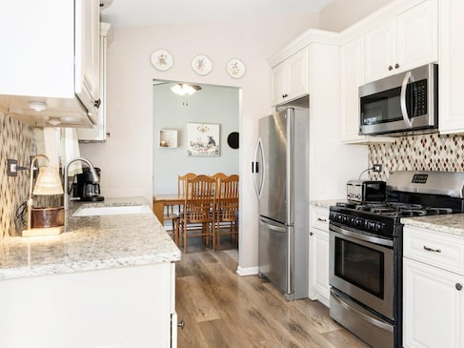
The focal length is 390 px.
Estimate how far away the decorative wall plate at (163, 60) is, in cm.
394.7
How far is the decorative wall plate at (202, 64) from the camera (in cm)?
410.9
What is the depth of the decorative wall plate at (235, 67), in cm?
425.0
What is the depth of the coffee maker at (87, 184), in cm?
331.1
